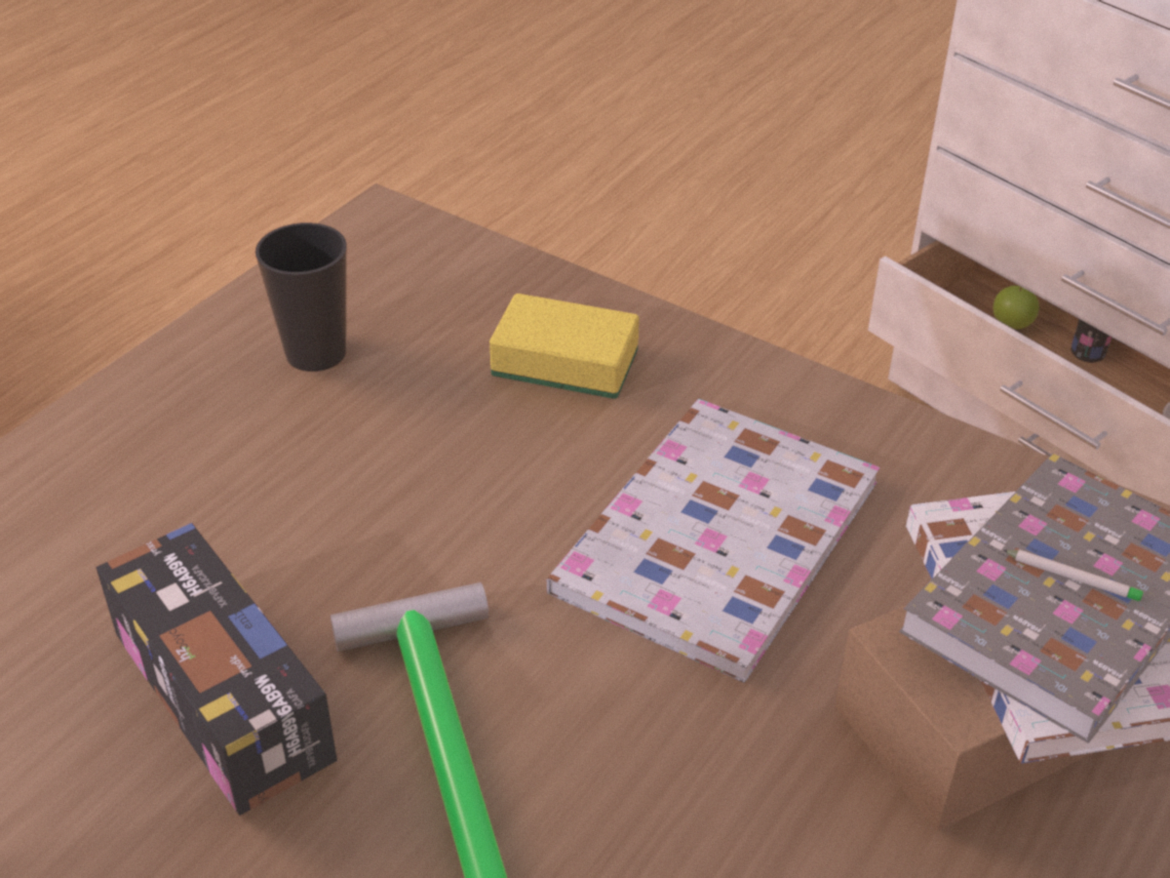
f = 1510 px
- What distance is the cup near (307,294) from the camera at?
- Approximately 49.2 inches.
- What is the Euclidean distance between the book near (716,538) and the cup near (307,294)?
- My estimate is 15.6 inches.
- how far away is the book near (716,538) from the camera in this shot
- The book near (716,538) sits about 45.1 inches away.
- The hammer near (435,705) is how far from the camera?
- Roughly 39.9 inches from the viewpoint.
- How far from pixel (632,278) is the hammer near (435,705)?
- roughly 71.5 inches
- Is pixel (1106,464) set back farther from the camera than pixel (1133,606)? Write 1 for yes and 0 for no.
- 1
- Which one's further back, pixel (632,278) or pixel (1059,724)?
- That would be pixel (632,278).
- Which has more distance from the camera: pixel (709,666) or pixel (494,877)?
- Pixel (709,666) sits farther back.
